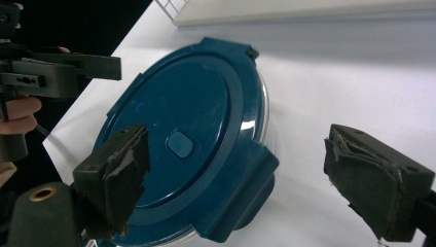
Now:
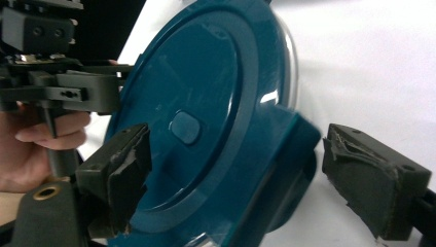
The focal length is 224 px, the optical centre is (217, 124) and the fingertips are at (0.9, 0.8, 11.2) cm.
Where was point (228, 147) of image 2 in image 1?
[213, 164]
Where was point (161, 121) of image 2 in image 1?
[159, 136]
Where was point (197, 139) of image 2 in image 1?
[190, 155]
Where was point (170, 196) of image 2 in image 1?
[161, 197]
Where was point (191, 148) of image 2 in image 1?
[184, 161]
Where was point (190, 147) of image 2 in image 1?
[183, 160]
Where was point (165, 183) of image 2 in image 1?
[156, 187]
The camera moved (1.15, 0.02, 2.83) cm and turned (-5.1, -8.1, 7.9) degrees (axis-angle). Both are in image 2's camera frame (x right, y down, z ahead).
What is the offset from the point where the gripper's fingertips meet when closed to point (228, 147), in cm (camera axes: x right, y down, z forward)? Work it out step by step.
Same point in image 1: (213, 164)
Lens distortion: small
Without the rotation = (213, 164) rotated by (5.1, 8.1, -7.9) degrees = (249, 142)
Disparity in x = 249 - 228 = 21 px
Pixels from centre = 249 - 217 = 32 px
Depth = (focal length * move right - pixels from centre * move ahead) / disparity = (224 * 1.15 - 32 * 2.83) / 21 = (257.6 - 90.56) / 21 = 167.04 / 21 = 8.0 cm
Right of the camera = (x - centre x) * depth / focal length = (228 - 217) * 8.0 / 224 = 0.4 cm
Down from the camera = (y - centre y) * depth / focal length = (147 - 124) * 8.0 / 224 = 0.8 cm
Offset = (right, down, depth) - fingertips = (0.4, 0.8, 8.0) - (0.9, 0.8, 11.2) = (-0.5, 0.0, -3.2) cm
Would closing now pinch that exact spot? maybe
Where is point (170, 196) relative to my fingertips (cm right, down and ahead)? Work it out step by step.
Same point in image 1: (161, 197)
Lens distortion: small
Without the rotation = (161, 197) rotated by (5.1, 8.1, -7.9) degrees = (203, 179)
Disparity in x = 203 - 170 = 33 px
Pixels from centre = 203 - 217 = -14 px
Depth = (focal length * move right - pixels from centre * move ahead) / disparity = (224 * 1.15 - (-14) * 2.83) / 33 = (257.6 - (-39.62)) / 33 = 297.22 / 33 = 9.0 cm
Right of the camera = (x - centre x) * depth / focal length = (170 - 217) * 9.0 / 224 = -1.9 cm
Down from the camera = (y - centre y) * depth / focal length = (196 - 124) * 9.0 / 224 = 2.9 cm
Offset = (right, down, depth) - fingertips = (-1.9, 2.9, 9.0) - (0.9, 0.8, 11.2) = (-2.8, 2.1, -2.2) cm
Would closing now pinch that exact spot? maybe
